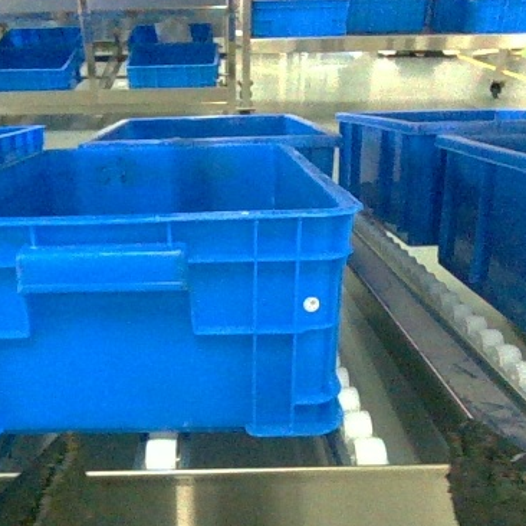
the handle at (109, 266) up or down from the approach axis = Down.
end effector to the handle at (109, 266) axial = 24 centimetres.
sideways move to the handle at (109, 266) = Left: 7 centimetres.
